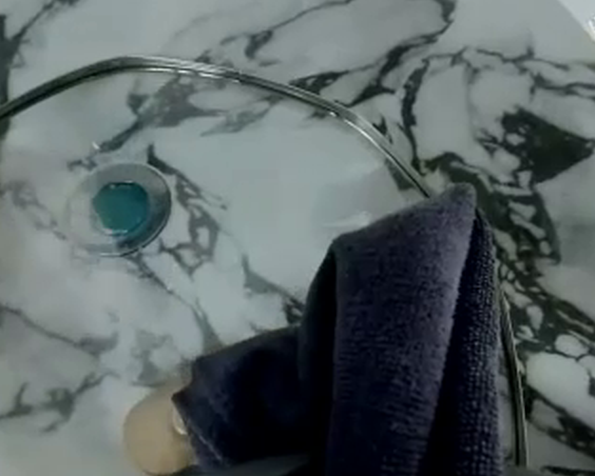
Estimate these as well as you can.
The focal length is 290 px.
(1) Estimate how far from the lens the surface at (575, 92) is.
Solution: Around 9.9 centimeters
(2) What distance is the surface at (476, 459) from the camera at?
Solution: Around 4.8 centimeters
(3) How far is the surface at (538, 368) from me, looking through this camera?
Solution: Around 12.9 centimeters
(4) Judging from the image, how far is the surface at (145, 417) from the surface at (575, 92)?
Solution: Around 26.3 centimeters
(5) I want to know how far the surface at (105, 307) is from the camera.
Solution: Around 13.7 centimeters
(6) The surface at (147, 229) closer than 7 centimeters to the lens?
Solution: No
